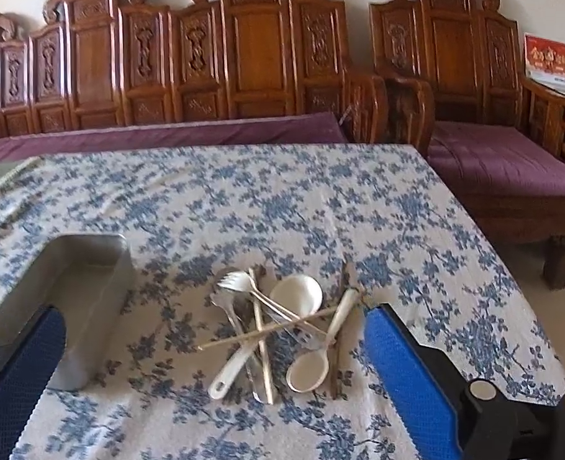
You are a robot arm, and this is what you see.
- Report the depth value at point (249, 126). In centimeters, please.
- 134.7 centimeters
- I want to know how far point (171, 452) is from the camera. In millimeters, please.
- 275 millimeters
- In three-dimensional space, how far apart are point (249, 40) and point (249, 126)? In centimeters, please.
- 36.5 centimeters
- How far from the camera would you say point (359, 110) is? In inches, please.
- 44.6 inches
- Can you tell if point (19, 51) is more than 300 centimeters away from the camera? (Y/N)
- N
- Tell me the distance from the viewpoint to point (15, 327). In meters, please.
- 0.355 meters
